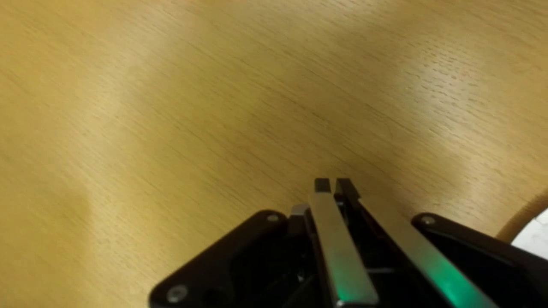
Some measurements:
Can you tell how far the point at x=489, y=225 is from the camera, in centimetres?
About 21.3 cm.
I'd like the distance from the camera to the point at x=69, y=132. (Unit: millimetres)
About 295 mm.
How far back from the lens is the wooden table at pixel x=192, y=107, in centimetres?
About 26.5 cm.
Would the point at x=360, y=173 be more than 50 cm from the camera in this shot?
No.
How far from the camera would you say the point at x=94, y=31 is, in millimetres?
About 291 mm.
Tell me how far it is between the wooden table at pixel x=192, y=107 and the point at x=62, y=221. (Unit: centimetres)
About 16.9 cm.
